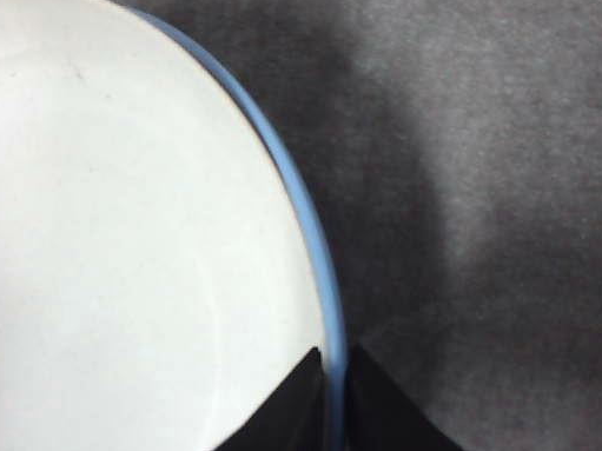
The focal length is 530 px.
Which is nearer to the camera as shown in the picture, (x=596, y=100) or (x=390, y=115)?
(x=596, y=100)

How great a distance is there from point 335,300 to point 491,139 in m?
0.065

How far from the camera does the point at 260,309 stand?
0.132 metres

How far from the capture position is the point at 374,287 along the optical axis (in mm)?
145

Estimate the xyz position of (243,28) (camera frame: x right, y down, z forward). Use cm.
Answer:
(-1.9, -6.5, 18.0)

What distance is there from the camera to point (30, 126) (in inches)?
6.12

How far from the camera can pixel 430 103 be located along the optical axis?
14.6 centimetres

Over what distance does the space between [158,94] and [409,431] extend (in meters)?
0.100

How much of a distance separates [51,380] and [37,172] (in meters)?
0.059

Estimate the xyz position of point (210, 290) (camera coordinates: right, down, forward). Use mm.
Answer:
(-23, 17, 138)

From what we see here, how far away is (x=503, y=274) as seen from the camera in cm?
13.0

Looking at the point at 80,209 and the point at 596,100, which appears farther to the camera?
the point at 80,209

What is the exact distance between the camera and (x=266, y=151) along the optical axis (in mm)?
124

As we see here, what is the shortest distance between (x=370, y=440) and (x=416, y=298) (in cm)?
5.8

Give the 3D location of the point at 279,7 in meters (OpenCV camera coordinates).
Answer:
(-0.007, -0.070, 0.175)

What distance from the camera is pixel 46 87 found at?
5.96 inches

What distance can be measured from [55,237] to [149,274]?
0.031 meters

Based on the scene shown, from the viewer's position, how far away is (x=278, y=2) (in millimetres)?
175

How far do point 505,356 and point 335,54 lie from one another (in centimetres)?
9.9

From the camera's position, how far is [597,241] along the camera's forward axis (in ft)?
0.399
